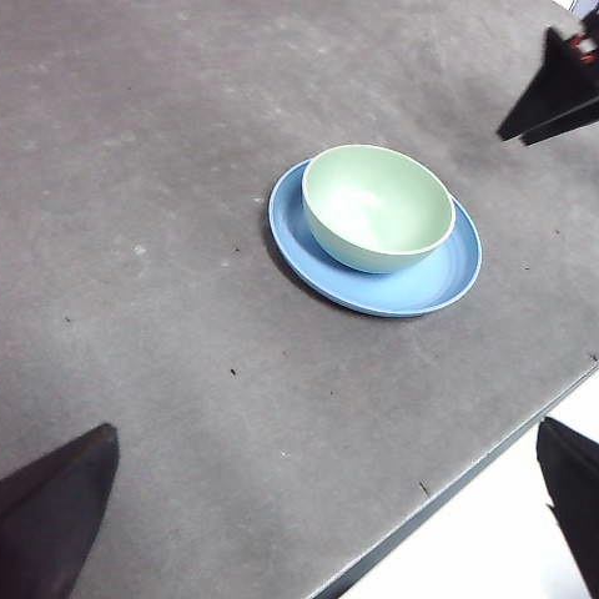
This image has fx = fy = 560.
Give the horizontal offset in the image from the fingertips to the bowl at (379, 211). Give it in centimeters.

Right: 4.7 cm.

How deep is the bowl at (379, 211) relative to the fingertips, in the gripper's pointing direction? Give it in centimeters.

43.7 cm.

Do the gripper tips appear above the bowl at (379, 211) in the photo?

No.

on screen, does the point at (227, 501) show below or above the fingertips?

Below.

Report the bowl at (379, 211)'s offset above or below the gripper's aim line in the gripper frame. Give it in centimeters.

Down: 4.0 cm.

